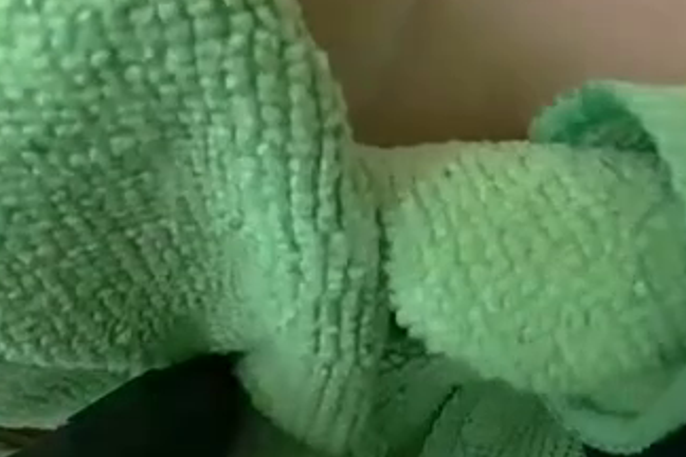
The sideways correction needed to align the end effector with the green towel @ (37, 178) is 2 inches left.
